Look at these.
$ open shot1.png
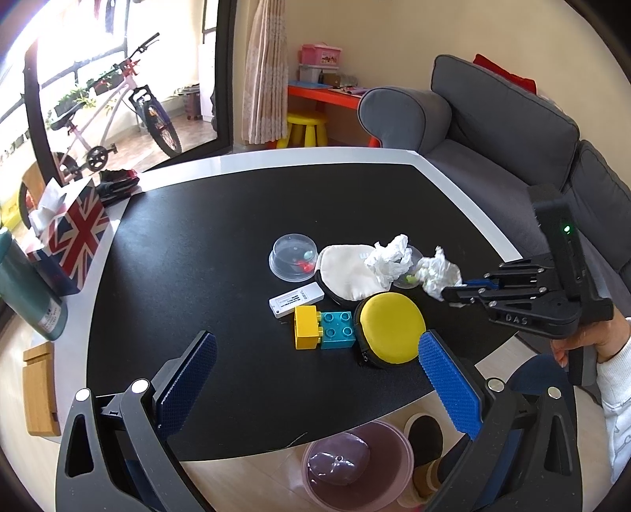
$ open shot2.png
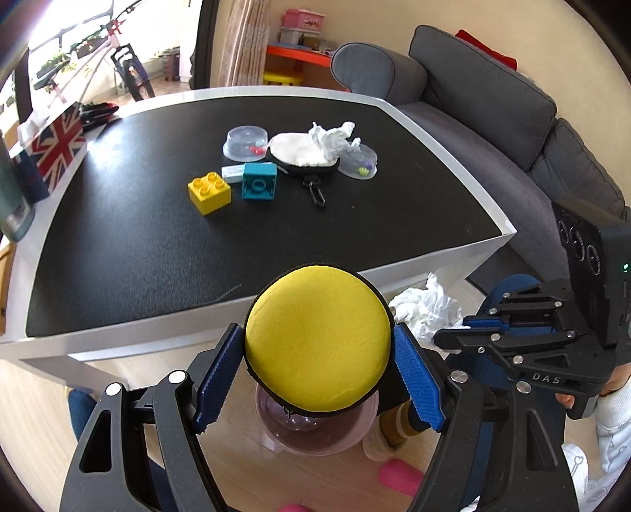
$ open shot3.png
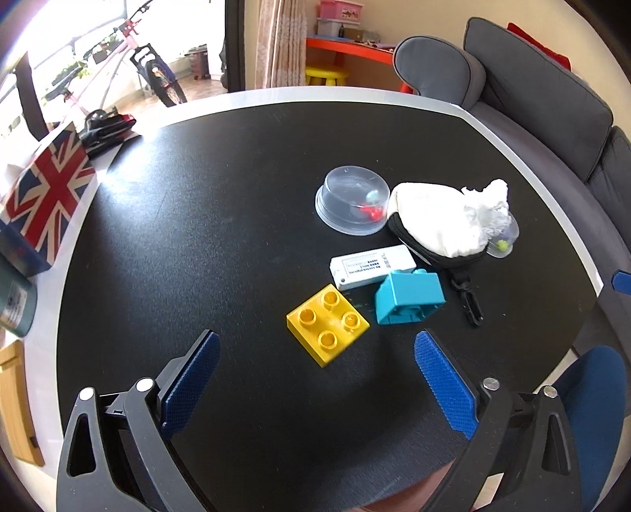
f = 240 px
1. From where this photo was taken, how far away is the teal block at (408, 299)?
0.118 m.
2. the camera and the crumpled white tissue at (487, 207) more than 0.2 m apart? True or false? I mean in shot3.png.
False.
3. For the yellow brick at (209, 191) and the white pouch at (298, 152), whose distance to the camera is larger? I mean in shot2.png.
The white pouch.
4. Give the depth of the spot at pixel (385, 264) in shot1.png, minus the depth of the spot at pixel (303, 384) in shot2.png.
0.145 m.
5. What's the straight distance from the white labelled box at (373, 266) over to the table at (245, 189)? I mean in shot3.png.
0.125 m.
